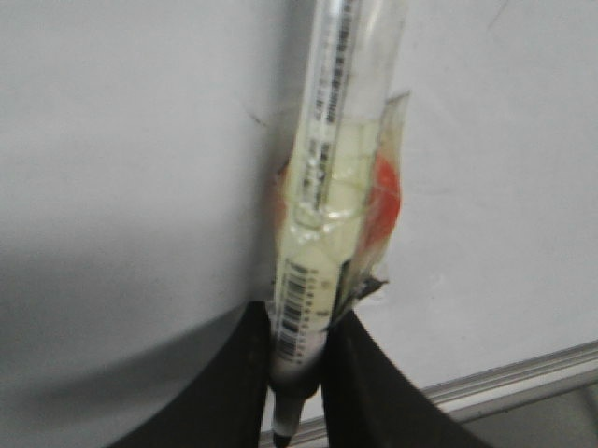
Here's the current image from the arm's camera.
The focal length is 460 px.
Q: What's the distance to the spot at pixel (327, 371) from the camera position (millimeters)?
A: 102 mm
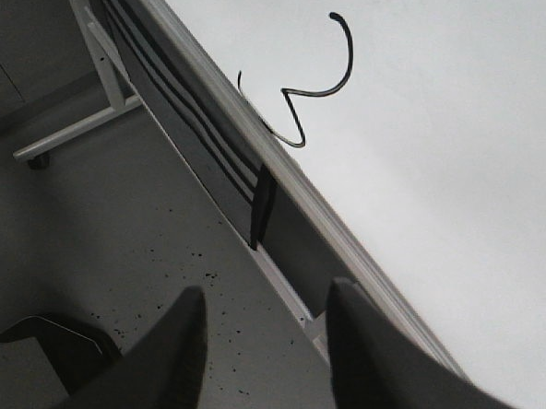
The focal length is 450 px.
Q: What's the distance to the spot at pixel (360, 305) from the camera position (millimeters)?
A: 99 mm
